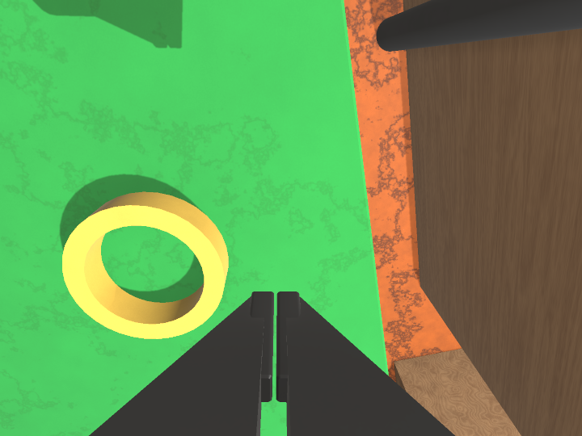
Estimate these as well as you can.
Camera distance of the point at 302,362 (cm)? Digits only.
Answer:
7.3
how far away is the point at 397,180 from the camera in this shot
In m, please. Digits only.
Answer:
1.192
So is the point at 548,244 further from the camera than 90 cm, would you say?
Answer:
Nope
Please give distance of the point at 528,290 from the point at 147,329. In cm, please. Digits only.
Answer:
71.1
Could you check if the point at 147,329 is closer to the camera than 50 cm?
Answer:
Yep
